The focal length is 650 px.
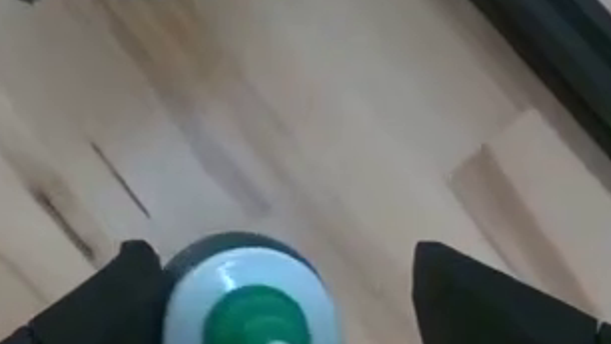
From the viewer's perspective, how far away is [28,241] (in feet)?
0.58

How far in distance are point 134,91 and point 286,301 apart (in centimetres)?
11.1

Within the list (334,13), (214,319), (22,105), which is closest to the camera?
(214,319)

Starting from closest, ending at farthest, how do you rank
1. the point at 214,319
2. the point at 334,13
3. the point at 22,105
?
the point at 214,319 → the point at 22,105 → the point at 334,13

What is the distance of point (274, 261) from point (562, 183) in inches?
5.26

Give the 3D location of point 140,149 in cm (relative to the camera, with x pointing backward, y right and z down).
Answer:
(-18.7, -4.9, -0.7)

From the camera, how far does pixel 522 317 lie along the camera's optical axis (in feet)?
0.26

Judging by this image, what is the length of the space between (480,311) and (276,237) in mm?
107

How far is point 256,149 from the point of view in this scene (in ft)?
0.63

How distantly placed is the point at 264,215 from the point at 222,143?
0.97 inches

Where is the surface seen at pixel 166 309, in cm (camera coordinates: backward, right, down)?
(-9.7, -2.1, 2.1)

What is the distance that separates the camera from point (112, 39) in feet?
0.63

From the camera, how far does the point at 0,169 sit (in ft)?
0.58

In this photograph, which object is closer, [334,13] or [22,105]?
[22,105]

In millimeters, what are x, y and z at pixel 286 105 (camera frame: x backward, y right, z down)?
(-197, -6, -20)

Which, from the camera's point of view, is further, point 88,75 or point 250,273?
point 88,75

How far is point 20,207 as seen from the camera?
178 millimetres

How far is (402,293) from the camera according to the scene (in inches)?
7.60

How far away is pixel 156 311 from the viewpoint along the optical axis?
9.3 centimetres

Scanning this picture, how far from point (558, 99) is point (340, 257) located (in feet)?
0.28

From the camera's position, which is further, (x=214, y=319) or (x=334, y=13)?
(x=334, y=13)

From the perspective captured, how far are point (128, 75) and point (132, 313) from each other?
12.3 cm

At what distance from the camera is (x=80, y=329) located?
72 mm
